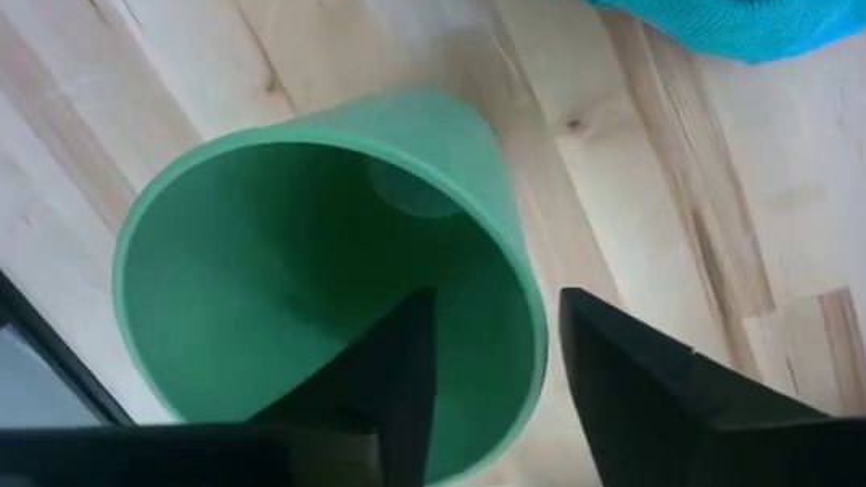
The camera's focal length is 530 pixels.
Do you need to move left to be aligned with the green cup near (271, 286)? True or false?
True
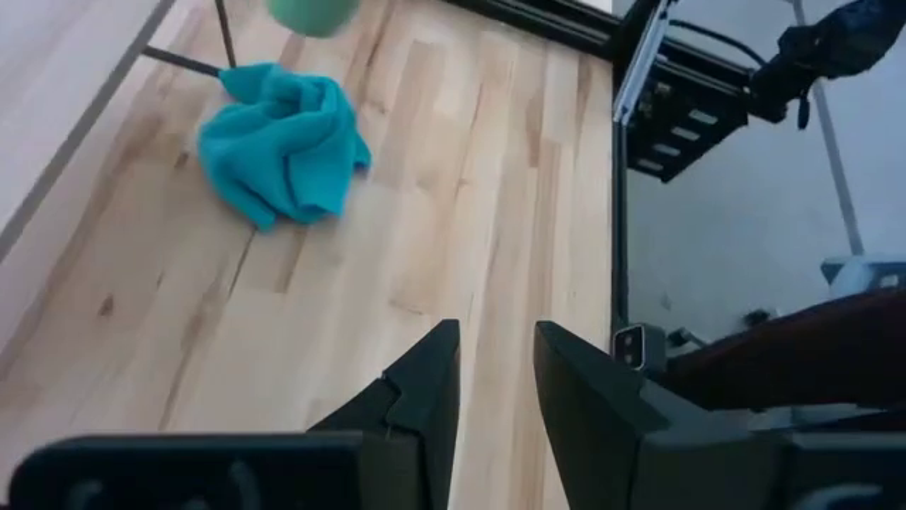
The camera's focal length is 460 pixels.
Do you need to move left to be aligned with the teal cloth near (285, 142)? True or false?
True
